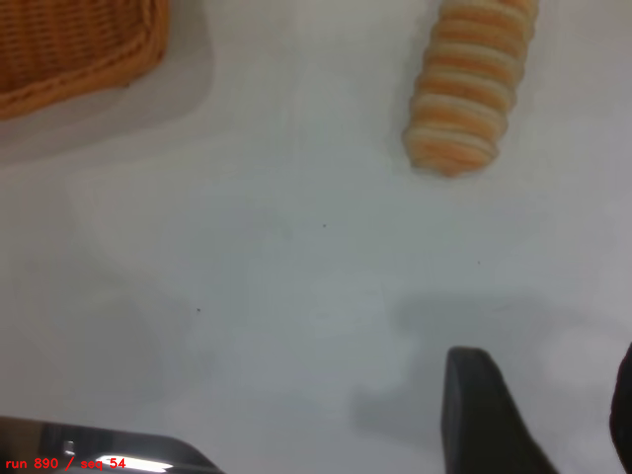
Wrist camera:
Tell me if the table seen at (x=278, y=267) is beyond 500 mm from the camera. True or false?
false

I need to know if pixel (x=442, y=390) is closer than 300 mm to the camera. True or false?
false

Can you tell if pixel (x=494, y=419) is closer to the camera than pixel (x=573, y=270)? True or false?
true

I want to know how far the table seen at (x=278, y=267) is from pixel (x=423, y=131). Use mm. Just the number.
132

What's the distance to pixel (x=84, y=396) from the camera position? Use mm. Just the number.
416

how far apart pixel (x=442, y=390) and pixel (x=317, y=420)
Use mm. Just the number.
84

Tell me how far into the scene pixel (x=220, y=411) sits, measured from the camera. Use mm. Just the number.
406

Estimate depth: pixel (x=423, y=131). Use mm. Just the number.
382

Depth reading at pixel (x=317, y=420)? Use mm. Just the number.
400

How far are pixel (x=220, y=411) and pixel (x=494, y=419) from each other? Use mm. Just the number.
335

